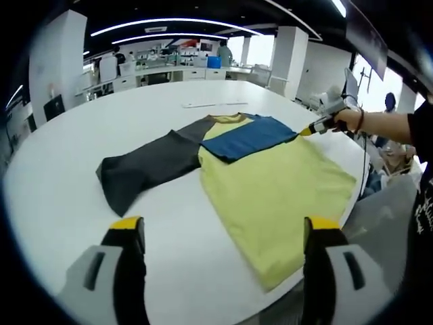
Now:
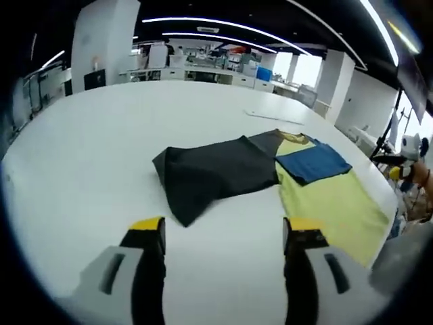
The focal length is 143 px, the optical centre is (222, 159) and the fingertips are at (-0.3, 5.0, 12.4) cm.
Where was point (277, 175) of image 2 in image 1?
[198, 159]
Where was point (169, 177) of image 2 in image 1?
[105, 183]
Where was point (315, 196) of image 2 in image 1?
[245, 171]
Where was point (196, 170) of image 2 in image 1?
[124, 171]
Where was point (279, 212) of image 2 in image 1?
[198, 193]
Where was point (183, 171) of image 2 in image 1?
[115, 175]
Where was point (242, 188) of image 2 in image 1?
[163, 178]
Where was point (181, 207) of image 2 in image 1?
[116, 204]
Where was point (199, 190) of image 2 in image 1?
[128, 187]
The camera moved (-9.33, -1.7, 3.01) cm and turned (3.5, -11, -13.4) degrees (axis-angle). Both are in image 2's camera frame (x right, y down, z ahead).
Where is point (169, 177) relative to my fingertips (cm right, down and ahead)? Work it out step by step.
Same point in image 1: (105, 183)
Lens distortion: too large to triangulate
Estimated depth ≈ 18.3 cm
Right of the camera ≈ -7.2 cm
Down from the camera ≈ 2.5 cm
Offset = (right, down, depth) - fingertips = (-7.2, 2.5, 18.3) - (-0.3, 5.0, 12.4) = (-6.9, -2.5, 5.9) cm
If I closed now, would that point be between the fingertips? no
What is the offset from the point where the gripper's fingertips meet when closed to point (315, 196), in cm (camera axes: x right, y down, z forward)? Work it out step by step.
Same point in image 1: (245, 171)
Lens distortion: too large to triangulate
Estimated depth ≈ 22.3 cm
Right of the camera ≈ 17.6 cm
Down from the camera ≈ 7.1 cm
Offset = (right, down, depth) - fingertips = (17.6, 7.1, 22.3) - (-0.3, 5.0, 12.4) = (17.9, 2.1, 9.9) cm
If I closed now, would that point be between the fingertips? no
